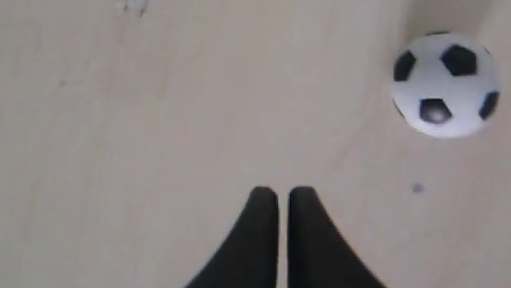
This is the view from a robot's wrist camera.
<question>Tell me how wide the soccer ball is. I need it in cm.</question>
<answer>3</answer>
